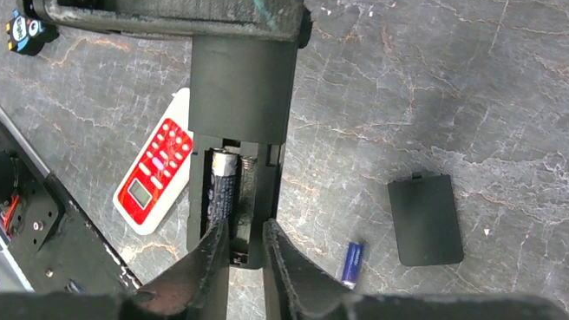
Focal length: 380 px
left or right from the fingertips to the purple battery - right
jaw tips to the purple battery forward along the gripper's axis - 3.9 centimetres
